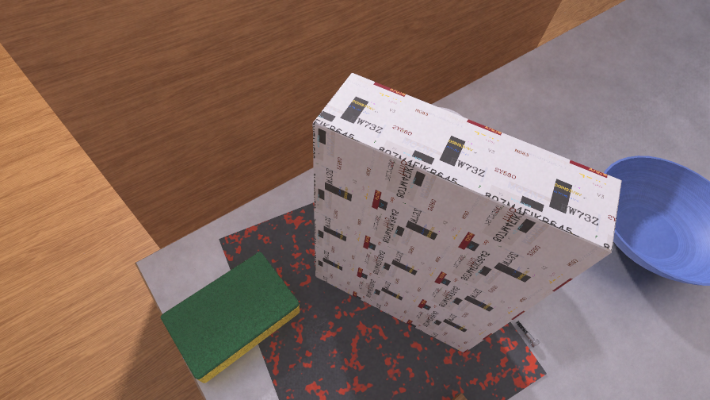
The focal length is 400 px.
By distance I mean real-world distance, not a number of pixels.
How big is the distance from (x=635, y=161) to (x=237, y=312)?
1.750 ft

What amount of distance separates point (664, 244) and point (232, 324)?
53.3 centimetres

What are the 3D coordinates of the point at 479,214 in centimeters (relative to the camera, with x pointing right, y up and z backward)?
(7.3, -0.9, -23.3)

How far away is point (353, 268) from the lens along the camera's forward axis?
1.251 feet

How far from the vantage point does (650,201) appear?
539mm

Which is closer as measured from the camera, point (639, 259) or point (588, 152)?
point (639, 259)

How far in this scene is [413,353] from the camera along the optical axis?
0.412 m

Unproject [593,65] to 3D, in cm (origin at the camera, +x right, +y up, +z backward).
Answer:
(42.5, 23.9, -70.2)

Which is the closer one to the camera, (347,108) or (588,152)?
(347,108)

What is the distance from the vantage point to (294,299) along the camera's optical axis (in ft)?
1.322

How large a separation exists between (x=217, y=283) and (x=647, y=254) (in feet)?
1.697

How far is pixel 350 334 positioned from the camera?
41.8cm

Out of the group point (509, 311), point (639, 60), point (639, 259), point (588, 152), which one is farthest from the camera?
point (639, 60)

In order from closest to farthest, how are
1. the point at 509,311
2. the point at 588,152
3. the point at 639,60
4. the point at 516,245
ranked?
1. the point at 516,245
2. the point at 509,311
3. the point at 588,152
4. the point at 639,60

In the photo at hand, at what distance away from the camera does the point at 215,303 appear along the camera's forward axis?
395 mm

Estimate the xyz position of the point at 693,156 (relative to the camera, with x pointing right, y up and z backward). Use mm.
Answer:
(515, 66, -600)

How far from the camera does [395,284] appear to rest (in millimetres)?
363

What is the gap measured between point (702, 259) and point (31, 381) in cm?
130.0

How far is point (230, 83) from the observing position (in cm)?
76.8

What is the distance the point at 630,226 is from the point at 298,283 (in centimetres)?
43.4

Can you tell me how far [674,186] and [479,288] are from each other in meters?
0.416

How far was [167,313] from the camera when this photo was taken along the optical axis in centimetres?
38.6
